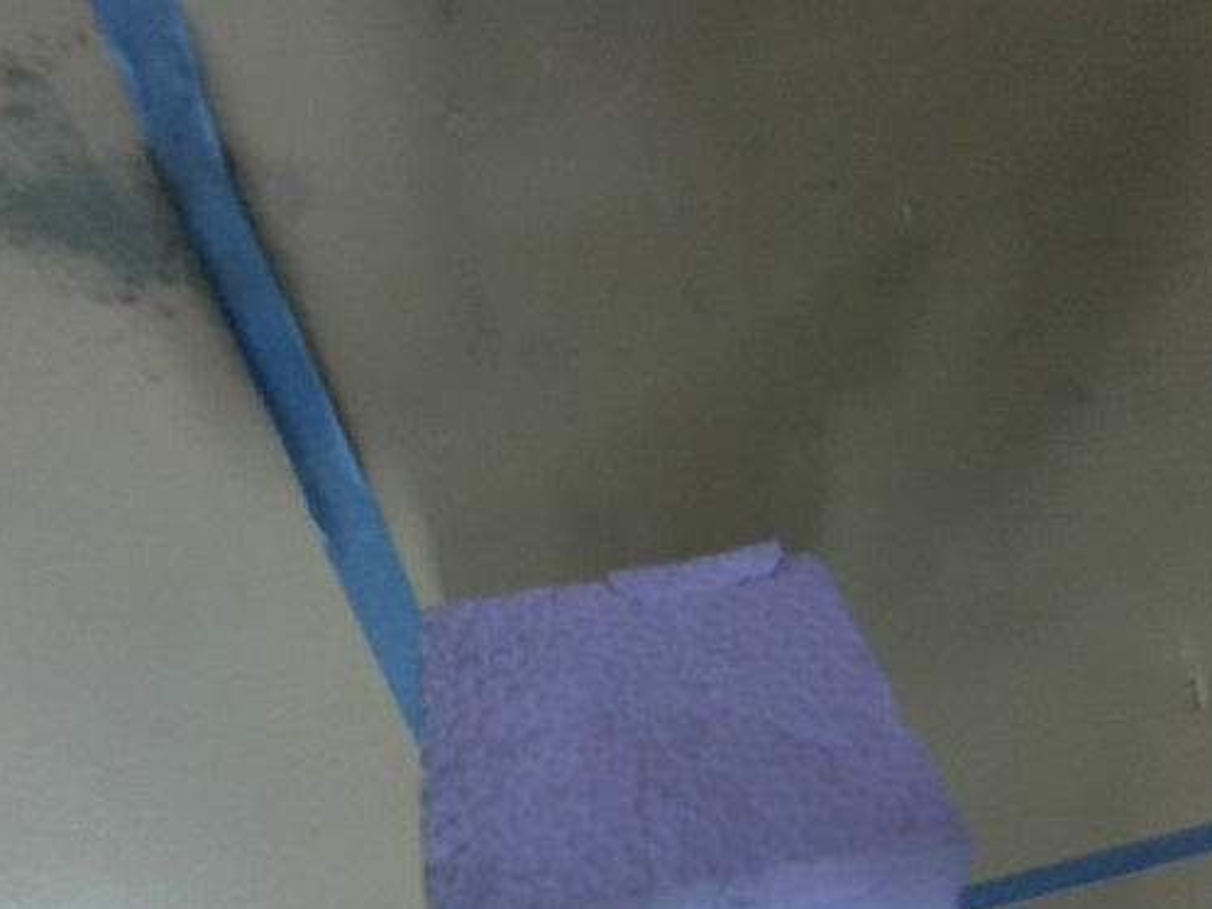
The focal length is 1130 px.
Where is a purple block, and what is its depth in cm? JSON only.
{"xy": [702, 844], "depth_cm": 11.8}
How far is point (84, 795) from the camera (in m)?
0.196
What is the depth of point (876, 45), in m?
0.142
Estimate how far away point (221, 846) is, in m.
0.207
